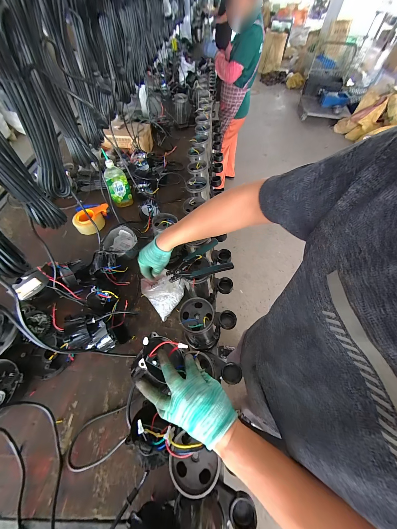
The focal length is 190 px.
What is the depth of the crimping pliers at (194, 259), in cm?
53.4
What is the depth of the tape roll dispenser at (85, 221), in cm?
85.6
